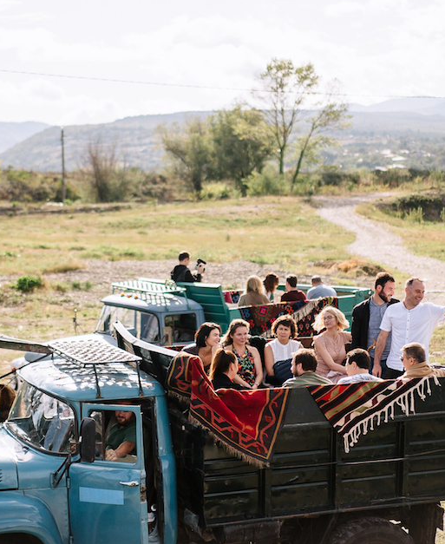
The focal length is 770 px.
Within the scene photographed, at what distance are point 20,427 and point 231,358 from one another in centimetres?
168

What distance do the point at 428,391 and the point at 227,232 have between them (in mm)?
38056

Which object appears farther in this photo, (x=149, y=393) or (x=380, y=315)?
(x=380, y=315)

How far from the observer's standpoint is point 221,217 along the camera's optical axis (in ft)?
165

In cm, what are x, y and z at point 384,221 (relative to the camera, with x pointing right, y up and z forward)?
(1028, 318, 4920)

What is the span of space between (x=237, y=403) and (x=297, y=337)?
4.00 meters

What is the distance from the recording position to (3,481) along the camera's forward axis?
5038 millimetres

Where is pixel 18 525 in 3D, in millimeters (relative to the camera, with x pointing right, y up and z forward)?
(-1304, -1620, 4886)

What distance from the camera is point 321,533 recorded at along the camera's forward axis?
18.8 feet

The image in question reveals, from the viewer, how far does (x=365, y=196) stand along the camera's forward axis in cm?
6269

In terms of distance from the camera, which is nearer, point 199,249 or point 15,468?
point 15,468

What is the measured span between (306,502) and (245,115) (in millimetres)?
72333

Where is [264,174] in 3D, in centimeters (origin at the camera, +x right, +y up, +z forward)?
(390, 909, 7274)

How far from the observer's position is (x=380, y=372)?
828 cm

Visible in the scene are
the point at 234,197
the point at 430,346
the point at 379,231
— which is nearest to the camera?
the point at 430,346

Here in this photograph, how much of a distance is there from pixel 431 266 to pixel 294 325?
23.3m

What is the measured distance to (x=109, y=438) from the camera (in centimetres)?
537

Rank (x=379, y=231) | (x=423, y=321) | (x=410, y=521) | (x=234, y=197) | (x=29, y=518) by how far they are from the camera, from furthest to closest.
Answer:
(x=234, y=197)
(x=379, y=231)
(x=423, y=321)
(x=410, y=521)
(x=29, y=518)

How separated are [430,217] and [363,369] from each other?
5003cm

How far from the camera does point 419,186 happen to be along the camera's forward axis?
2433 inches

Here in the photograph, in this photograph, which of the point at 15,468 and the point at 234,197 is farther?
the point at 234,197

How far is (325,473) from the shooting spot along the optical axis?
560 cm

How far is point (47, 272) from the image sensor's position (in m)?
27.6
